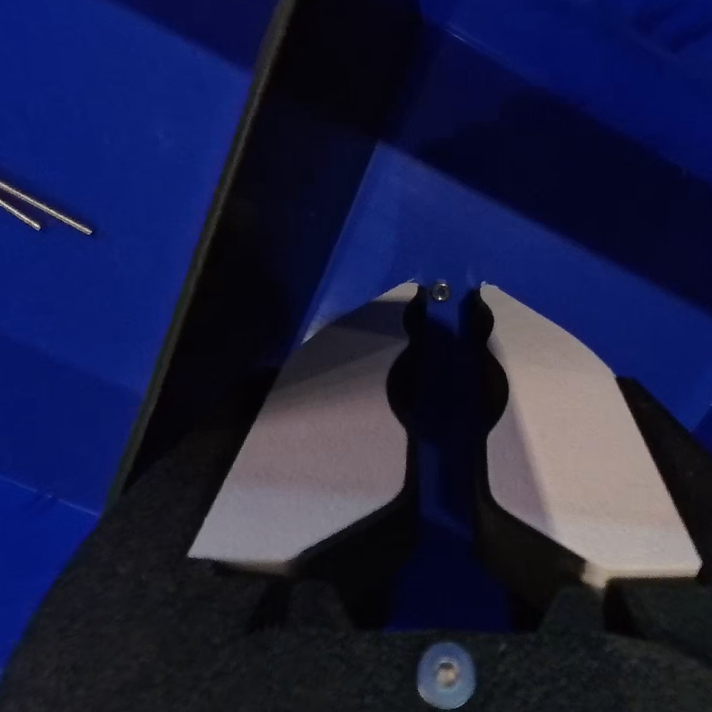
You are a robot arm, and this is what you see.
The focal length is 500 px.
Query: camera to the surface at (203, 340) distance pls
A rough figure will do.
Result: 9 cm
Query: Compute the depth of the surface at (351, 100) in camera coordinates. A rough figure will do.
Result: 10 cm
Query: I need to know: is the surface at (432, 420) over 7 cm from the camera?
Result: yep
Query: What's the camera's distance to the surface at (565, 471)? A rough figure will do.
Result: 7 cm
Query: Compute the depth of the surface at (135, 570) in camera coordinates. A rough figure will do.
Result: 7 cm
